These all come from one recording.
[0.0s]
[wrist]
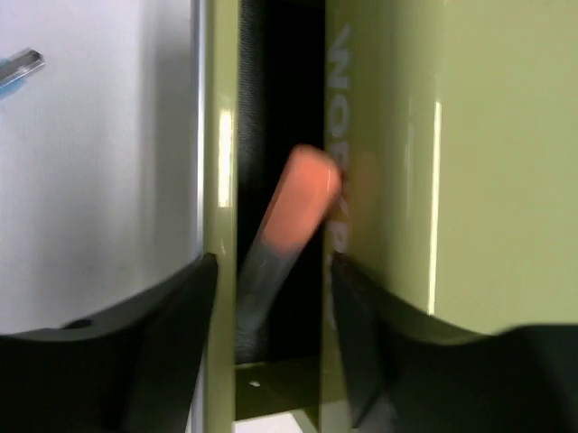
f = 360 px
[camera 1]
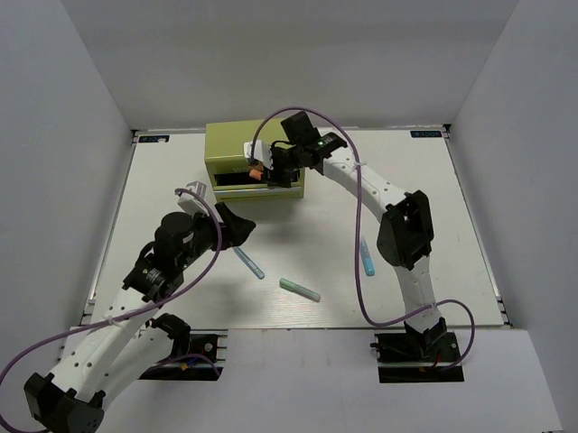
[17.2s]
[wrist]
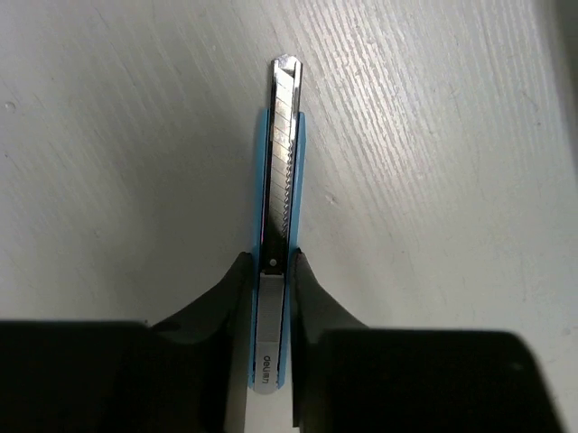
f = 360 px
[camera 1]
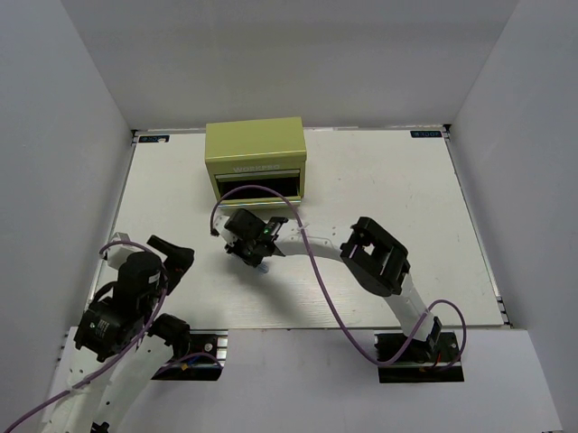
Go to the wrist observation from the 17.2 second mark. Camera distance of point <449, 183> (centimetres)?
14.2 cm
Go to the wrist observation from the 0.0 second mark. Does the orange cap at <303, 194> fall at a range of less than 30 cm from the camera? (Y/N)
Y
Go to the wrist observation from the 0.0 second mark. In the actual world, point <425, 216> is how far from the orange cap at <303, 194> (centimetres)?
5.2 cm
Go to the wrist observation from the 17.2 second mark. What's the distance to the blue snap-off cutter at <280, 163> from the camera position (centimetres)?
13.5 cm
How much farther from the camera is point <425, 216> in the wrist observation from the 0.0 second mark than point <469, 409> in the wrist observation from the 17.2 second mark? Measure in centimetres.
8.6 cm
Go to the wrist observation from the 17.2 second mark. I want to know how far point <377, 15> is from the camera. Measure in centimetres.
12.1 cm
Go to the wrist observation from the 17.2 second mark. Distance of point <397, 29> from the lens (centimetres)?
12.3 cm
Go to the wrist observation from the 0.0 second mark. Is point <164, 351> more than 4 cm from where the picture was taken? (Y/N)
Y
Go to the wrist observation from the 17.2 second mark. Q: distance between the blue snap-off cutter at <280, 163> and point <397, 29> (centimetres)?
6.2 cm
